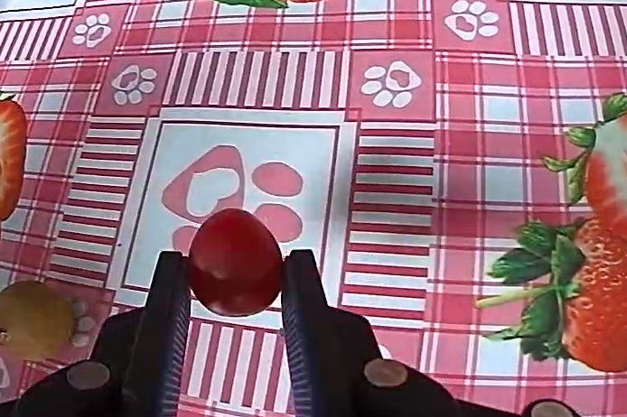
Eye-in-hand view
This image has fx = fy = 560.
Prompt: how wide the red cherry tomato seen at 233,264 is? (in m)
Response: 0.019 m

Prompt: Camera-to-red cherry tomato seen at 233,264 range? (in m)
Response: 0.109 m

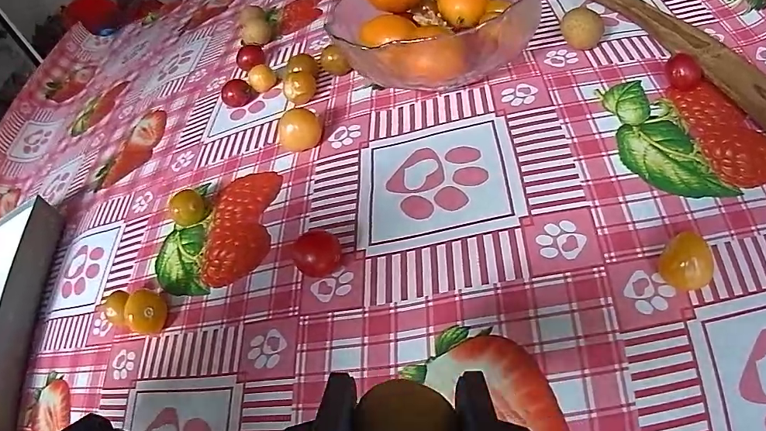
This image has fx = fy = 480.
Prompt: Camera-to-red cherry tomato seen at 318,251 range? (in m)
Response: 0.196 m

